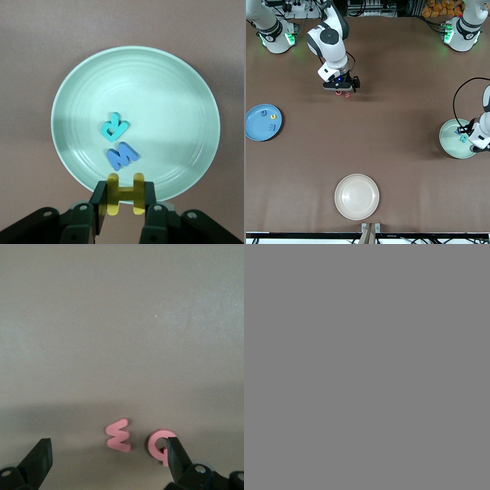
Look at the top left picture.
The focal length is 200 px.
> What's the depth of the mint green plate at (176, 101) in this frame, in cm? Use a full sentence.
The camera sees the mint green plate at (176, 101) at a depth of 23.0 cm.
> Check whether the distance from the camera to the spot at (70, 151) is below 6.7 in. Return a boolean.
False
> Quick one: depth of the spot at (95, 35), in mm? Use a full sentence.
Measured from the camera, the spot at (95, 35) is 228 mm away.
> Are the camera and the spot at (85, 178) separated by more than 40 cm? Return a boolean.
False
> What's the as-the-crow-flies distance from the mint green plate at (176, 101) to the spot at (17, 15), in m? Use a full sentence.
A string stretched from the mint green plate at (176, 101) to the spot at (17, 15) would measure 0.208 m.
